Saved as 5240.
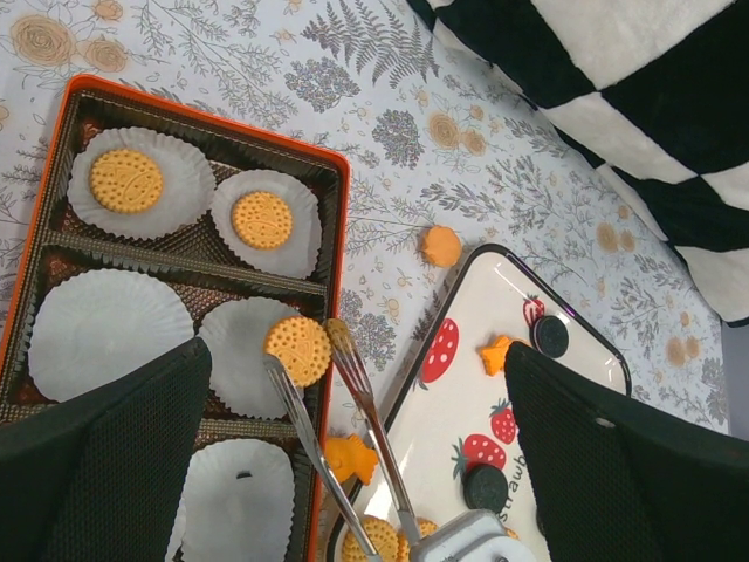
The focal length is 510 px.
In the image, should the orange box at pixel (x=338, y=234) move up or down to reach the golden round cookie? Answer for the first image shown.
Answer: down
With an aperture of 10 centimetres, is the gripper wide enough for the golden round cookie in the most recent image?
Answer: yes
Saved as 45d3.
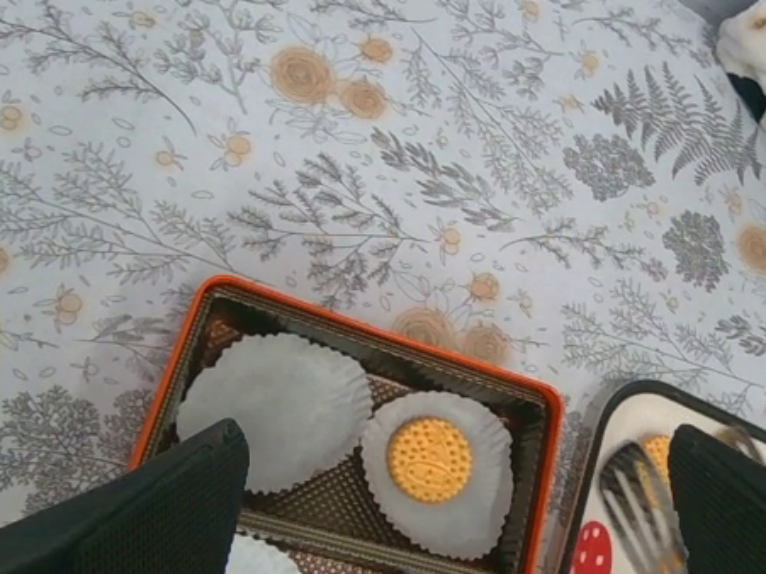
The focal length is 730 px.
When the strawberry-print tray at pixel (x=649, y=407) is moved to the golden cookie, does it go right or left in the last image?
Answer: left
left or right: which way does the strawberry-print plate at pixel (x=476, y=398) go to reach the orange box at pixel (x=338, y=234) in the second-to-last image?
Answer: left
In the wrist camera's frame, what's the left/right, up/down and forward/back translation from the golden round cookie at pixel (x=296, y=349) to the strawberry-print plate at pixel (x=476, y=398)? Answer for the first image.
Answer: 15.2 centimetres right, 6.7 centimetres down, 15.5 centimetres forward
